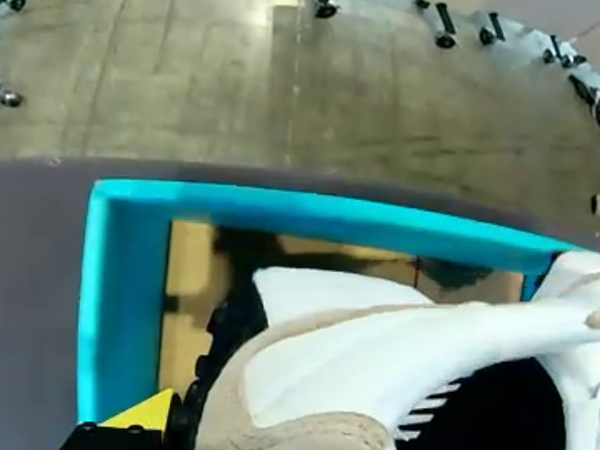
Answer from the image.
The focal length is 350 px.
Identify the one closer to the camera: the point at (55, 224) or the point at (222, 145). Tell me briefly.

The closer one is the point at (55, 224).

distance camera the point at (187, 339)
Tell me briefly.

The camera is 26.1 centimeters from the point at (187, 339).

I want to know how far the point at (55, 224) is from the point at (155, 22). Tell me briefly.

Best guess: 113.2 centimeters.

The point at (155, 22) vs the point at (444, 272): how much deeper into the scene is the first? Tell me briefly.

Roughly 75.4 centimeters farther from the camera.

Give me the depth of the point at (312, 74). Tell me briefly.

Its depth is about 112.9 centimeters.

